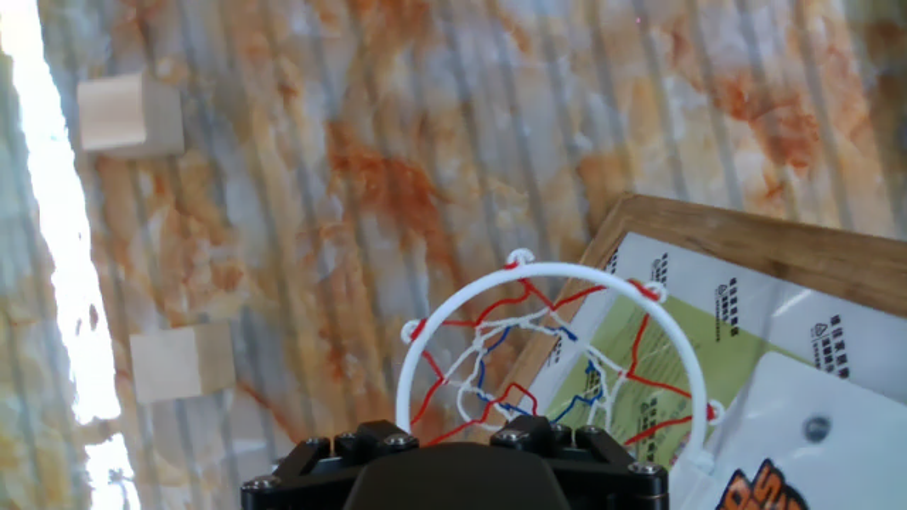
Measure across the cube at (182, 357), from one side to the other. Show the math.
Physical span: about 5.8 cm
Edges: (178, 329), (188, 397)
Span in the image = sqrt((188 - 178)^2 + (397 - 329)^2) = 69 px
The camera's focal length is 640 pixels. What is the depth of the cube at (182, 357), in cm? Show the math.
Depth = focal length * physical span / span in the image = 640 * 5.8 / 69 = 53.8 cm
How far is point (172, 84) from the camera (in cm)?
60.1
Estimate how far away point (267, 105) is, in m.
0.589
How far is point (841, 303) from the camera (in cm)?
29.2
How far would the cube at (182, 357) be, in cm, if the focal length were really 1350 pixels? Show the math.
Depth = focal length * physical span / span in the image = 1350 * 5.8 / 69 = 113.5 cm
